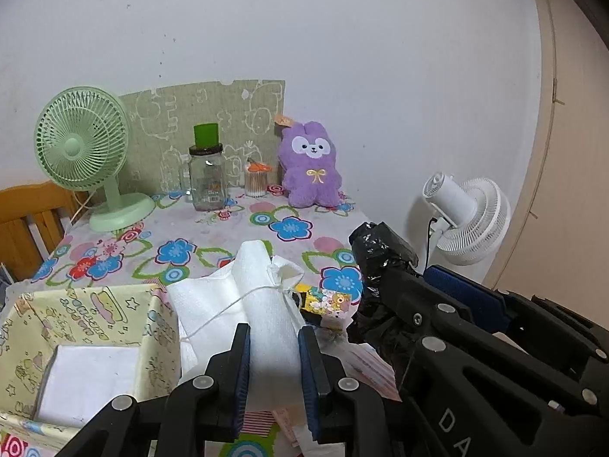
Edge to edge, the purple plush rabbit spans 128 millimeters.
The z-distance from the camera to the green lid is 483 millimeters.
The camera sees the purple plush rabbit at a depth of 555 millimeters.
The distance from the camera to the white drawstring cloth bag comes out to 125 millimeters.
